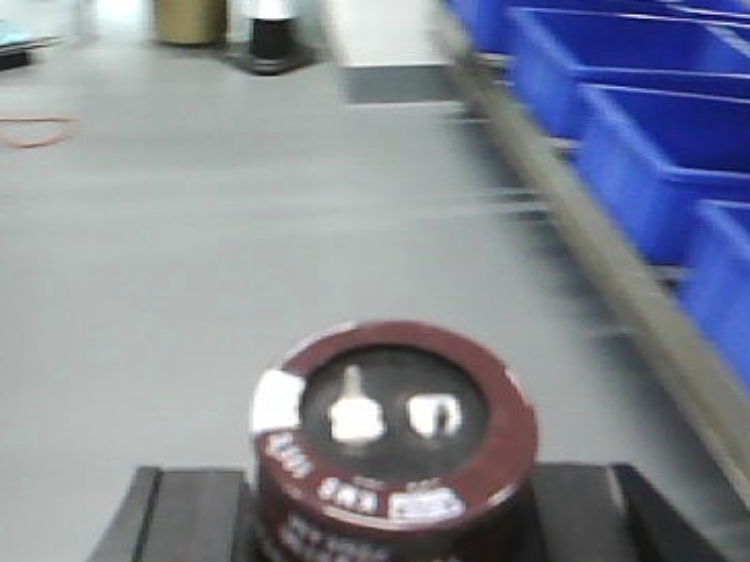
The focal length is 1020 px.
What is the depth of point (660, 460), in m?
1.65
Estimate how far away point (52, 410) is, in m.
1.67
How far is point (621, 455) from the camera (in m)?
1.66
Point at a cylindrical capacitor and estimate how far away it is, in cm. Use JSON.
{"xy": [388, 525], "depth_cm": 10.9}
